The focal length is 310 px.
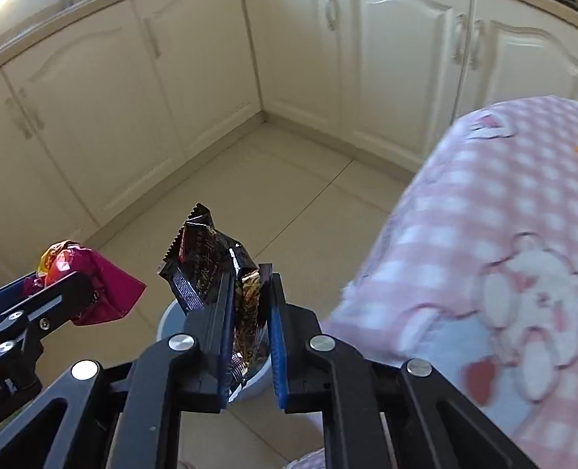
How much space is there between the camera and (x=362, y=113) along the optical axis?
1006 millimetres

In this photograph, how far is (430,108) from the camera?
814mm

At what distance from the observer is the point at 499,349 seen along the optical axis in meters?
0.11

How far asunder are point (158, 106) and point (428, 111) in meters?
0.86

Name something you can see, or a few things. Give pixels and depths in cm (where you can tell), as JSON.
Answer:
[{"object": "black foil snack packet", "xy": [218, 276]}, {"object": "pink checked cloth", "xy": [504, 229], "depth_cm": 14.2}]

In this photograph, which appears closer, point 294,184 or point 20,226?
point 20,226

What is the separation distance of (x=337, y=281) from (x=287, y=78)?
30.45 inches

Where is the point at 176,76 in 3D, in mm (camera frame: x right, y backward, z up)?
(-365, -901, 524)

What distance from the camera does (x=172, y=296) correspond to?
0.91 metres

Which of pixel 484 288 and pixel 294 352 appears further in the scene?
pixel 484 288

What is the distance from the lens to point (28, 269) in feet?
2.59

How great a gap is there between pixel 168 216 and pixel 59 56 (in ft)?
2.25

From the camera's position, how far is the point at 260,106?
1306 millimetres

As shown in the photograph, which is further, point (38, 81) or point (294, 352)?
point (38, 81)

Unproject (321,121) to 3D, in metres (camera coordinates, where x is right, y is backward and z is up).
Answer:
(0.135, -1.160, 0.432)

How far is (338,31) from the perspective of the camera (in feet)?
2.66

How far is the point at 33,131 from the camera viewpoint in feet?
2.00

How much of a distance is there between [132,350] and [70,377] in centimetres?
89.8
